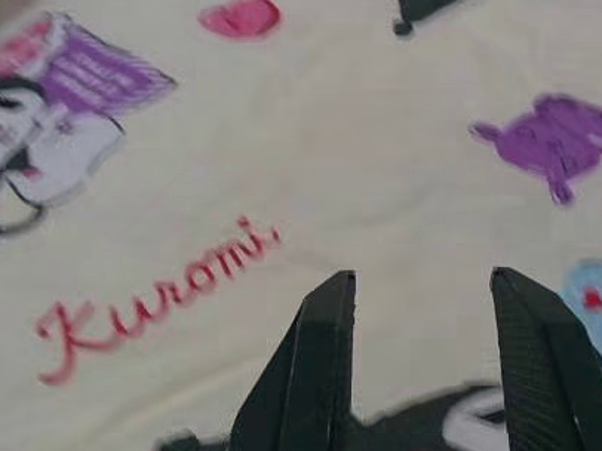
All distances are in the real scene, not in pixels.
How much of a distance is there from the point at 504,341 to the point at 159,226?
1.012 feet

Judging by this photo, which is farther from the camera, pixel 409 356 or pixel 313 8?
pixel 313 8

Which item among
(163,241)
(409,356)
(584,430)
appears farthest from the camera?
(163,241)

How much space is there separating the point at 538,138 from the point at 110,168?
303 millimetres

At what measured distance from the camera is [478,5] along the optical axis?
0.543 meters

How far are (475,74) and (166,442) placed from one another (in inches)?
14.21

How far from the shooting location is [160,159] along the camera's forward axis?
425 mm

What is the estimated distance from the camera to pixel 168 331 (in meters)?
0.331

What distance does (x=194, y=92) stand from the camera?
47.2 centimetres

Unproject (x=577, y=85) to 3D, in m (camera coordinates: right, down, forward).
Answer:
(0.222, -0.113, 0.460)

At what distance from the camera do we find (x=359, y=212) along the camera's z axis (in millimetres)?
386

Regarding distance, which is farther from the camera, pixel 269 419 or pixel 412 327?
pixel 412 327

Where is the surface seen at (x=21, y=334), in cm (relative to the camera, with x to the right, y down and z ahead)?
(-15.0, 5.9, 34.3)

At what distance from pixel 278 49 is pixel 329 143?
0.407ft

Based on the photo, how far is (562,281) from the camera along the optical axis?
0.331 m

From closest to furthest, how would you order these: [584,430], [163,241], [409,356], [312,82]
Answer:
[584,430] < [409,356] < [163,241] < [312,82]

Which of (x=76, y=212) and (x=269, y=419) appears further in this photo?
(x=76, y=212)

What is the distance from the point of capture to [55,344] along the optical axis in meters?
0.335

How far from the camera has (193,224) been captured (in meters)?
0.386

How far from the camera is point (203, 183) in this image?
1.344 feet

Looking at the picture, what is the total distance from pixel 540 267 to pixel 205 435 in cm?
20.5

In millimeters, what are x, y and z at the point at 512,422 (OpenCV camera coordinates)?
(34, 31, 94)

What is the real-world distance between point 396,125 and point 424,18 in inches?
6.01
